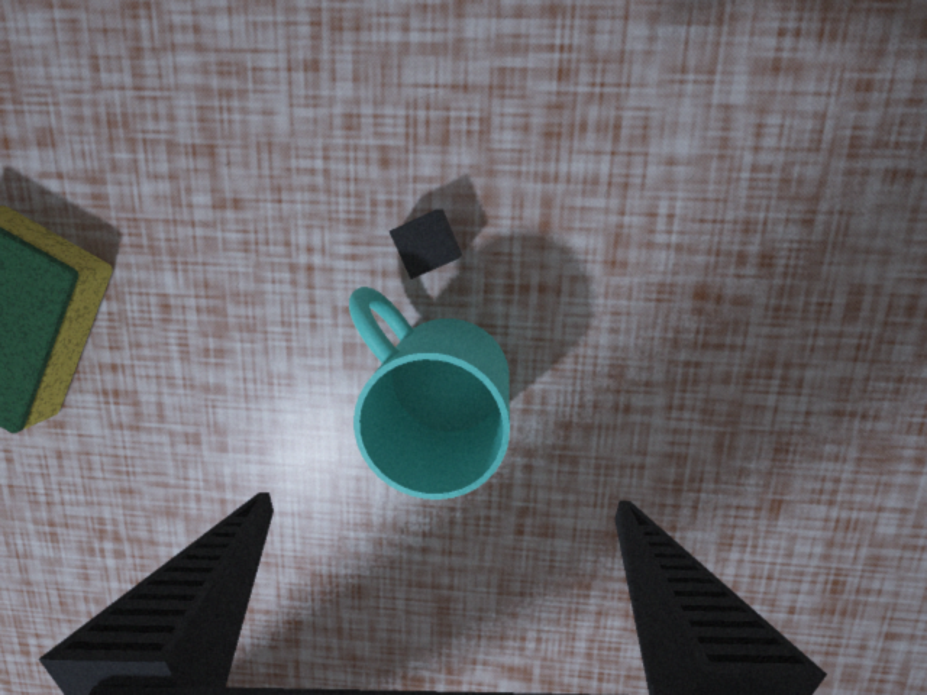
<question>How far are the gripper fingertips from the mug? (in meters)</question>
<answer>0.203</answer>
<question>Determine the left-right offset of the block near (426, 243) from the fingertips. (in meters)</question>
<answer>0.016 left</answer>
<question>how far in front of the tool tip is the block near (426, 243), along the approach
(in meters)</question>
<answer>0.179</answer>
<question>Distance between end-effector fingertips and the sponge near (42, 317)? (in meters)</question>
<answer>0.298</answer>
